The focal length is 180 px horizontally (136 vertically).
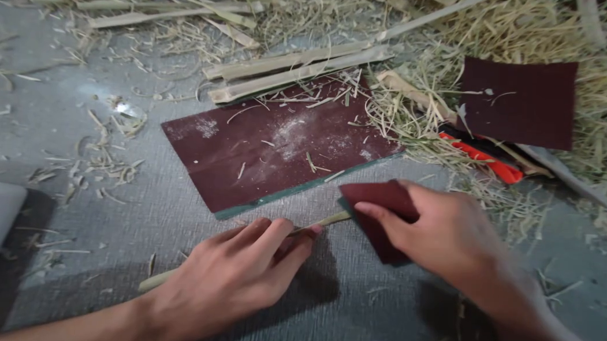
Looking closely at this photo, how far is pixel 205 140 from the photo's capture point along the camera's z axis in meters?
0.18

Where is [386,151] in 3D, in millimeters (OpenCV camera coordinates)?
(92, -27, 209)

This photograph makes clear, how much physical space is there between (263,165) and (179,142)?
86 mm

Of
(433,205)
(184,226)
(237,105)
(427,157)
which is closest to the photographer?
(433,205)

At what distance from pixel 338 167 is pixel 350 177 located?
19 millimetres

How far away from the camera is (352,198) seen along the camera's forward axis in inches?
7.32

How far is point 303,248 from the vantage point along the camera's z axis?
13.8cm

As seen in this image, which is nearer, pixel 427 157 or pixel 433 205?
pixel 433 205

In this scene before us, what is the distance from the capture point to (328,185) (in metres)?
0.19

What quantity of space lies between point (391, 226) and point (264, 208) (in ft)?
0.39

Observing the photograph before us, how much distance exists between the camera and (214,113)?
0.621ft

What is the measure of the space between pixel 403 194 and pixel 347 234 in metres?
0.08

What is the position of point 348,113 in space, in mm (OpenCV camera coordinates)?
(49, -82, 211)

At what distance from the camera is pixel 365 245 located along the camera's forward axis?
0.602 ft

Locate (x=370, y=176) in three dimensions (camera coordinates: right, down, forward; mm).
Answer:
(72, 9, 202)

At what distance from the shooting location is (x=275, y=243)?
0.12m

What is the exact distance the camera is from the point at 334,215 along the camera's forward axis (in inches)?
7.24

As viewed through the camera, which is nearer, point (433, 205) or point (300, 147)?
point (433, 205)

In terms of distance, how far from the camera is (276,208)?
17.9 cm

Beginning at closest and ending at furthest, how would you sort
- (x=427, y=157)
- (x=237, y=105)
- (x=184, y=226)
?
(x=184, y=226), (x=237, y=105), (x=427, y=157)

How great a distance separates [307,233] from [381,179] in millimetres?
112

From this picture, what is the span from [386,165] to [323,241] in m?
0.13
